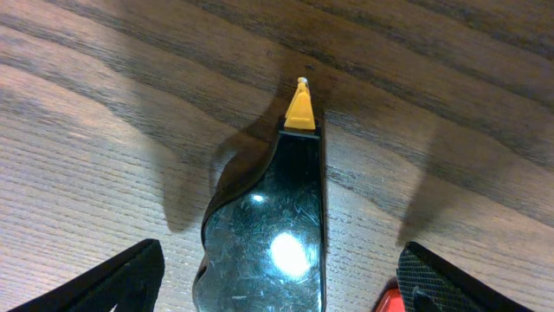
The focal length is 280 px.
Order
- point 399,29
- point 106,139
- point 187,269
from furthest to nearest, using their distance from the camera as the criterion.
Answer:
point 187,269 → point 106,139 → point 399,29

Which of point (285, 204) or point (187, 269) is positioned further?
point (187, 269)

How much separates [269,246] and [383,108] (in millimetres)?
50

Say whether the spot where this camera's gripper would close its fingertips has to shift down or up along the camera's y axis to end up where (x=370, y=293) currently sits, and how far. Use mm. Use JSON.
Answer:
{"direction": "down", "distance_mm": 22}

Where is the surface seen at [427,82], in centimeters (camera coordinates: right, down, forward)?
(3.9, -1.9, 7.3)

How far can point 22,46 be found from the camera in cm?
7.6

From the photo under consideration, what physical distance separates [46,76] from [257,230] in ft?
0.245

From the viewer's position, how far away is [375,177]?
8.7 cm

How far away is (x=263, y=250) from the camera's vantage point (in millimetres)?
81

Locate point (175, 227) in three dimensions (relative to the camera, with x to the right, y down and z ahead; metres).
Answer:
(-0.038, 0.026, 0.104)

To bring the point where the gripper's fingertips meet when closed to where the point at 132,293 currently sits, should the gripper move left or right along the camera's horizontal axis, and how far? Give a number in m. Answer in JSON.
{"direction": "left", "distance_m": 0.042}

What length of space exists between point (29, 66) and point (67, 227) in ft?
0.205

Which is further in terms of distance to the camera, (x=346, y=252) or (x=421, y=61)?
(x=346, y=252)

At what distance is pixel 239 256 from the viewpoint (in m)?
0.083

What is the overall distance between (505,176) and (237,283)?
88 mm

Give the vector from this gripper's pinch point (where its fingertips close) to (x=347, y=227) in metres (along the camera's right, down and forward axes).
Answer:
(0.025, -0.009, 0.003)

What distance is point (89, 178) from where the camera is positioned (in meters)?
0.096

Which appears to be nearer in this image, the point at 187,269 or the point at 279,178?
the point at 279,178

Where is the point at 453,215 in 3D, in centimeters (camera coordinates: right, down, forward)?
(5.8, 1.9, 9.2)

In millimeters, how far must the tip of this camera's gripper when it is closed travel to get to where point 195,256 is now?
36

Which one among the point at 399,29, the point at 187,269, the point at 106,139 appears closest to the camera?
the point at 399,29

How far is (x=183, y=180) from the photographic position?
9.4cm

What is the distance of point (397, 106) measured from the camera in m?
0.076

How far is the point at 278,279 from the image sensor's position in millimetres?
83

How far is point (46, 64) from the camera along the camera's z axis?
7.8 centimetres

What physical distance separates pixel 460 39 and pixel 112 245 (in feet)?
0.443

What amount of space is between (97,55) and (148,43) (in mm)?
16
